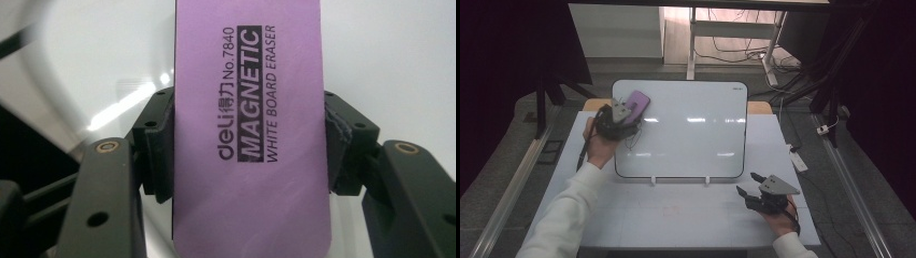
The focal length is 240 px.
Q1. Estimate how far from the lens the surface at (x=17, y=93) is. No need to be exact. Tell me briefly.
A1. Roughly 121 centimetres from the viewpoint.

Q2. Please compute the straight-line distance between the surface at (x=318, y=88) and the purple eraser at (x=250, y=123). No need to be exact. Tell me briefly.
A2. Just about 3 centimetres.

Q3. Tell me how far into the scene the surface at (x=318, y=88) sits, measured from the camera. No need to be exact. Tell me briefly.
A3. About 10 centimetres from the camera.

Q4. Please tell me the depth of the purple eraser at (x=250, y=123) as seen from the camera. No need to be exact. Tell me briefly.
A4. I'd say 9 centimetres.

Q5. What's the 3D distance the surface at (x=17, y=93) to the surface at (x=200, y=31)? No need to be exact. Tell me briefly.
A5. About 154 centimetres apart.

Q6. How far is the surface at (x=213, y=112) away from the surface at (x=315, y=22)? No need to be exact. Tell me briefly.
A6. Around 6 centimetres, point to point.

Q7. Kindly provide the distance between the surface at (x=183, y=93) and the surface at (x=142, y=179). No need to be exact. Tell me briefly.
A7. Approximately 4 centimetres.

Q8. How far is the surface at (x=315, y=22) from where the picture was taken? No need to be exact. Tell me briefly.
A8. About 10 centimetres.

